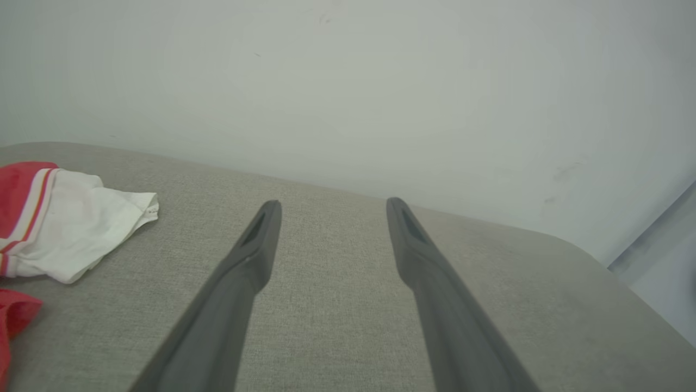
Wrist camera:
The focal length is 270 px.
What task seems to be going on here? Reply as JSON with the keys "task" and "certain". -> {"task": "possibly picking up or tidying cloth items on a grey fabric surface", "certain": false}
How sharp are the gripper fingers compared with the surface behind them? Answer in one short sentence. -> The gripper fingers look blurrier than the grey surface behind them.
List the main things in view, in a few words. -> Gripper fingers, grey fabric surface, red and white cloth, pale wall
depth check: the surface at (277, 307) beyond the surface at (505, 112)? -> no
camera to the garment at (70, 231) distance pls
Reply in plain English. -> 22.3 cm, roughly.
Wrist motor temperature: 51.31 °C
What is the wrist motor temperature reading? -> 51.31 °C
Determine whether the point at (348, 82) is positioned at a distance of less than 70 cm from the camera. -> yes
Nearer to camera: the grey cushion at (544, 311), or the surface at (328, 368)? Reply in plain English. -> That would be the surface at (328, 368).
